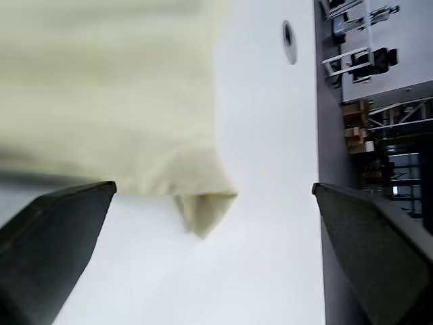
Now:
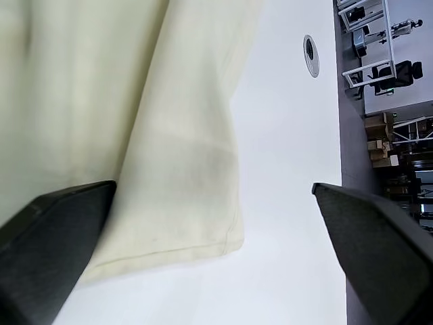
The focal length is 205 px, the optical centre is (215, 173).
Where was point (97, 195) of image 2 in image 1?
on the gripper
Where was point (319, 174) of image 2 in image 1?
[297, 161]
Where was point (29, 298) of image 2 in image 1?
on the gripper
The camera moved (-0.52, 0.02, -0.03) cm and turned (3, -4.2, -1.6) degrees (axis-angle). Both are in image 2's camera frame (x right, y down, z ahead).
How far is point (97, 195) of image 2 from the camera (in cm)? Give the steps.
Match in image 1: it moves with the camera, so can't triangulate
Depth by eye ≈ 7.9 cm
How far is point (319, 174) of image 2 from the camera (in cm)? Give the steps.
Match in image 1: (297, 161)
Lens distortion: small
Without the rotation = (297, 161) rotated by (-3, 4.2, 1.6) degrees = (315, 174)
Disparity in x = 315 − 319 = -4 px, too small to triangulate
Depth by eye ≈ 30.3 cm
